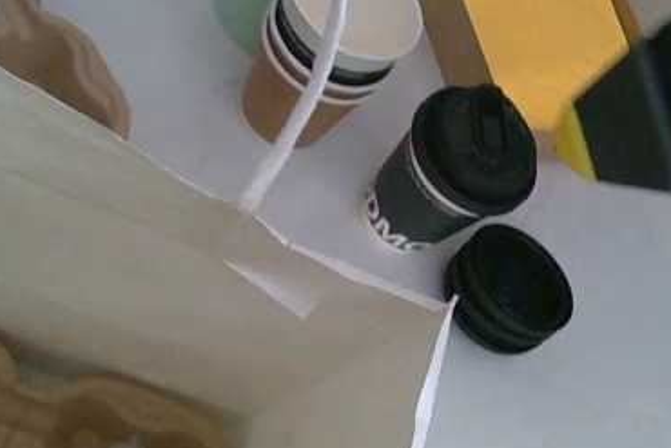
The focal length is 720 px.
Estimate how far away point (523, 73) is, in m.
0.608
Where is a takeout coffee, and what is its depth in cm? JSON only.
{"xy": [448, 167], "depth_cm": 42.5}
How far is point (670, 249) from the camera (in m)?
0.658
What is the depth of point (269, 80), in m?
0.452
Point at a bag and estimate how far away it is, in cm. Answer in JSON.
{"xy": [122, 229], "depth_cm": 22.7}
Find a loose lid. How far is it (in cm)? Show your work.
Location: (510, 292)
Opposite edges: (461, 247), (551, 337)
Span in pixels = √((551 − 461)² + (337 − 247)²) = 127 px
Physical span ≈ 8.6 cm
Depth = focal length × physical span / span in pixels = 720 × 8.6 / 127 = 48.8 cm
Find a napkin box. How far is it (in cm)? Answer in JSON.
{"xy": [521, 11], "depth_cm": 63.8}
